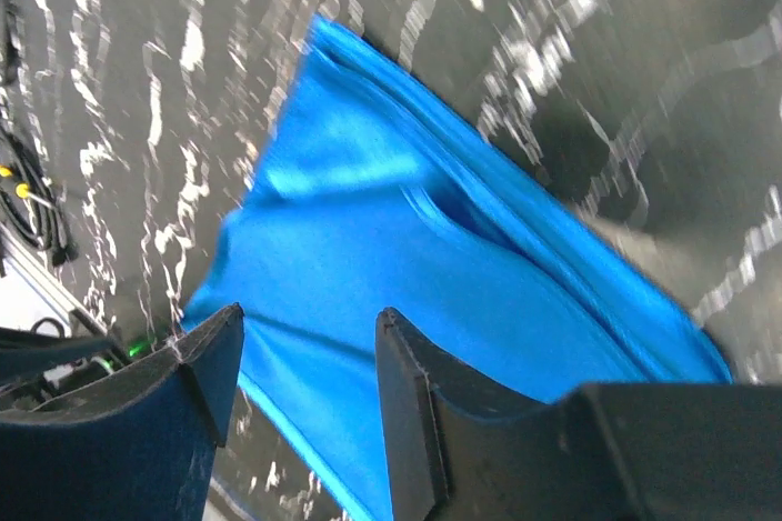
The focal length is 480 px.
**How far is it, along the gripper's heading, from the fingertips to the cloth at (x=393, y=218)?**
0.081 m

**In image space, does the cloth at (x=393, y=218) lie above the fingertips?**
yes

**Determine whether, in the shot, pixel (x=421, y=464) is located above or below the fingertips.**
below

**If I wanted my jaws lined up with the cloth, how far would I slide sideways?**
right: 0.039 m

